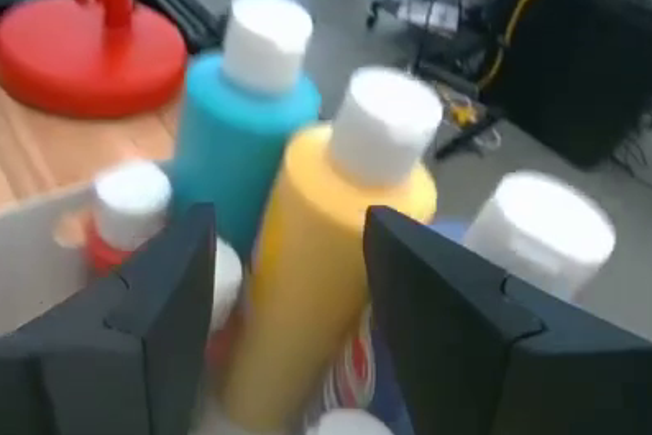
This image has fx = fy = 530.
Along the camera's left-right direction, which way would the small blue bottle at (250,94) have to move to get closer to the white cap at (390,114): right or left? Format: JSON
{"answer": "right"}
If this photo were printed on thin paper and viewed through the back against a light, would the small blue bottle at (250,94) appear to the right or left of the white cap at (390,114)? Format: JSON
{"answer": "right"}
